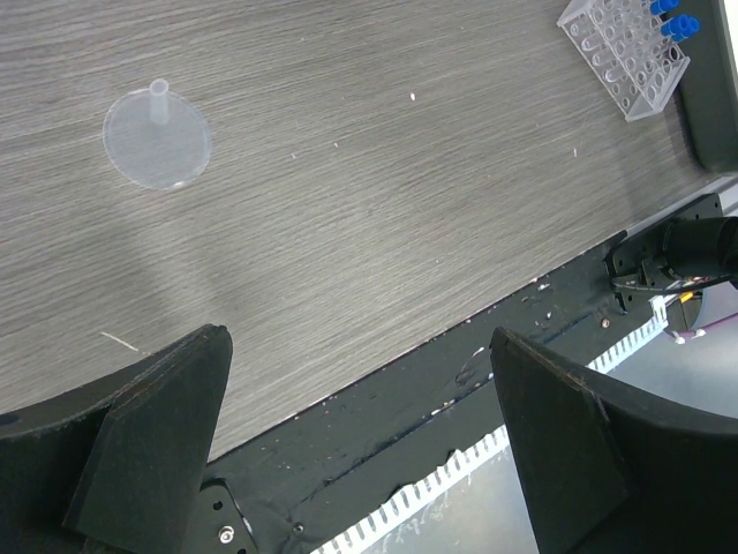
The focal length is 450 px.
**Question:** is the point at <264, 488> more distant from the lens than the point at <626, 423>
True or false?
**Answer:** true

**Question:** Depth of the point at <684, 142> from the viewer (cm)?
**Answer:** About 51.5 cm from the camera.

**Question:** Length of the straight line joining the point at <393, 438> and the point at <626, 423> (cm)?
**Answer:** It's about 31.4 cm.

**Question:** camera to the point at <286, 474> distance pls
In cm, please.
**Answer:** About 33.1 cm.

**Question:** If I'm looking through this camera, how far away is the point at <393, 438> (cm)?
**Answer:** Maybe 36.8 cm.

